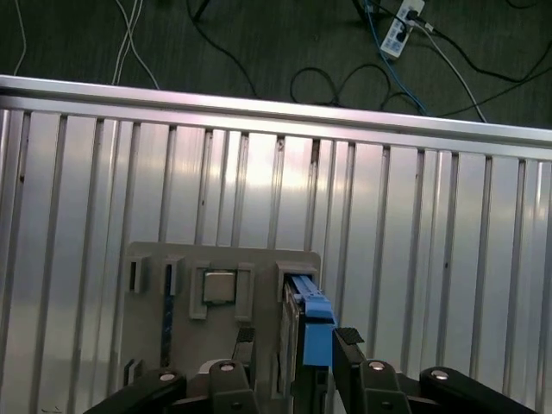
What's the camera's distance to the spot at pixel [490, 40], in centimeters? 126.7cm
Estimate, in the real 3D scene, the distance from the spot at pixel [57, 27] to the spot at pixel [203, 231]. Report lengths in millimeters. 1297mm
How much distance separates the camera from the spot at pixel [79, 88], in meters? 0.373m
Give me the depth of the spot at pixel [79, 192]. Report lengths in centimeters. 37.2cm
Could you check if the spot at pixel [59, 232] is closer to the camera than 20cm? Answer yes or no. no
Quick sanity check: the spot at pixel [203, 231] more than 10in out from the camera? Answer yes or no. yes
